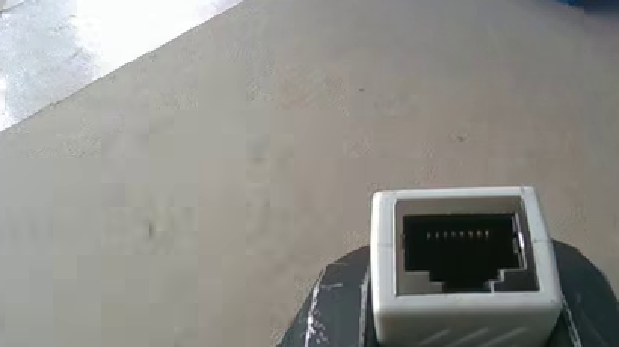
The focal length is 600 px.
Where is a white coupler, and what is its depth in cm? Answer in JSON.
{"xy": [464, 299], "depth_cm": 6.7}
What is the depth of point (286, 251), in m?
0.111
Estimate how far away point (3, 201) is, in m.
0.117
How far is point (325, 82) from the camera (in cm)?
14.2
